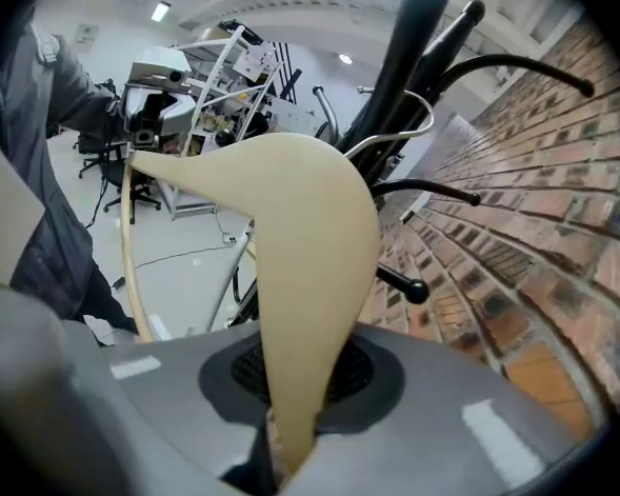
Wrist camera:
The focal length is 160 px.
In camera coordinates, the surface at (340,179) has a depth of 65mm.
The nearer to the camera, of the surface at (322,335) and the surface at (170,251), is the surface at (322,335).
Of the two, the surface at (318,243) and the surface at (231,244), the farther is the surface at (231,244).
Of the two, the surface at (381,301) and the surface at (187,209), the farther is the surface at (187,209).
